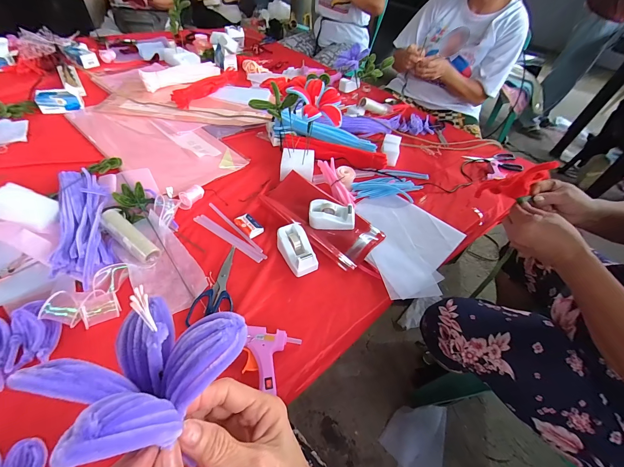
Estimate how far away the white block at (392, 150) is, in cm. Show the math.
Edge pixels: (394, 134), (387, 165)
Physical span ≈ 9.6 cm
Apparent span = sqrt((394 - 387)^2 + (165 - 134)^2) = 32 px
Focal length ≈ 280 px
Distance = focal length * physical span / apparent span = 280 * 9.6 / 32 = 84.0 cm
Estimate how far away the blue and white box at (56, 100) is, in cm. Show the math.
Edge pixels: (34, 102), (82, 100)
Physical span ≈ 14.7 cm
Apparent span = sqrt((82 - 34)^2 + (102 - 100)^2) = 48 px
Distance = focal length * physical span / apparent span = 280 * 14.7 / 48 = 85.8 cm
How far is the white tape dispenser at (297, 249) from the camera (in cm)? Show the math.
Edge pixels: (285, 225), (306, 274)
Physical span ≈ 10.8 cm
Apparent span = sqrt((306 - 285)^2 + (274 - 225)^2) = 53 px
Distance = focal length * physical span / apparent span = 280 * 10.8 / 53 = 57.1 cm
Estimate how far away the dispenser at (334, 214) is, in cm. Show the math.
Edge pixels: (308, 214), (355, 215)
Physical span ≈ 10.4 cm
Apparent span = sqrt((355 - 308)^2 + (215 - 214)^2) = 47 px
Distance = focal length * physical span / apparent span = 280 * 10.4 / 47 = 62.0 cm
